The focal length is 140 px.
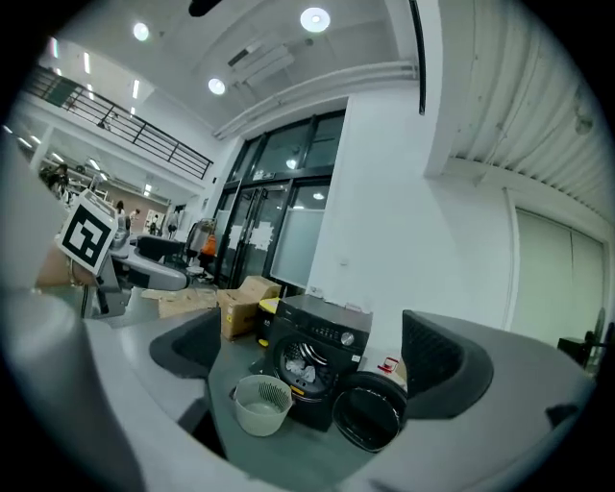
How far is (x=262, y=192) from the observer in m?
2.890

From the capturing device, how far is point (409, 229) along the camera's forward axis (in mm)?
1286

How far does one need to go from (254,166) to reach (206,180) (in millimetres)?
2126

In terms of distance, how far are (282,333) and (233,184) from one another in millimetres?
3904

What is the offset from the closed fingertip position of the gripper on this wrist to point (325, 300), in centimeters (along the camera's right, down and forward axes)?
(15.4, 42.6, 102.9)

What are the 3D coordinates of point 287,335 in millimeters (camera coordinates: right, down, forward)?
(-121, 578, 794)

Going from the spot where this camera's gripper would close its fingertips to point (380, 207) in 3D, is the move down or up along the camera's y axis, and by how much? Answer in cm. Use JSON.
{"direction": "up", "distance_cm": 44.4}

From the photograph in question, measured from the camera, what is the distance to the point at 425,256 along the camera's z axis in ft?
3.837

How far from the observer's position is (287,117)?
2996 mm

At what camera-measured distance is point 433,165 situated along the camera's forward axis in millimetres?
1109

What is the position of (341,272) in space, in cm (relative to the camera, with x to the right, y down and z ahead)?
(37.3, 33.0, 153.4)

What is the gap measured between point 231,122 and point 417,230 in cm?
558.6

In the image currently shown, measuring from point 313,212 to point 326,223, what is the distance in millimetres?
577

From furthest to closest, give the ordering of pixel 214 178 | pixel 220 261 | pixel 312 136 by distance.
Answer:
pixel 214 178
pixel 220 261
pixel 312 136

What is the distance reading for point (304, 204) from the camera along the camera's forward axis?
246.2cm

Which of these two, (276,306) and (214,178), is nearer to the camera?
(276,306)

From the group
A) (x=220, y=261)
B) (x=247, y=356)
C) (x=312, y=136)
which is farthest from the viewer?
(x=220, y=261)

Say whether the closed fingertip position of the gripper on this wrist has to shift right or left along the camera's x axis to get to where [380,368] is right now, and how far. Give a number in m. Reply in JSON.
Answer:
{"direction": "right", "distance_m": 0.515}

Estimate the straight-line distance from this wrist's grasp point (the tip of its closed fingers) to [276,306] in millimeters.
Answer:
1595

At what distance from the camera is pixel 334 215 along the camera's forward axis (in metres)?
1.710

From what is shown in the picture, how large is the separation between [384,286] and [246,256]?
2493 mm

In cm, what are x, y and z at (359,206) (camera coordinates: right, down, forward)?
(60.7, -41.9, 158.9)

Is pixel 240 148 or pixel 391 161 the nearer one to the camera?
pixel 391 161

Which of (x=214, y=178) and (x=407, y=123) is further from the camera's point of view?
(x=214, y=178)

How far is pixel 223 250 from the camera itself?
316.7 cm

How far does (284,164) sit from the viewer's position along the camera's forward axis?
2932 millimetres

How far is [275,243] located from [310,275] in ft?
3.300
